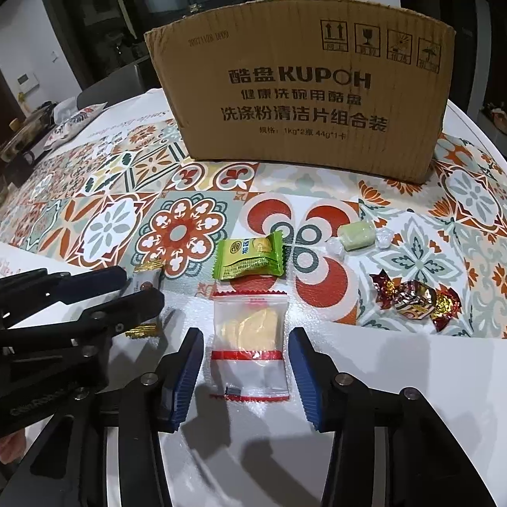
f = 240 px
closest to cam between the green cracker packet and the red-gold foil candy @ <414, 300>?
the red-gold foil candy
Give me the width of the green cracker packet, please. [millimeters]
24 mm
Find the distance between the red-gold foil candy @ <414, 300> and the pale green candy @ <358, 234>. [millimeters]
58 mm
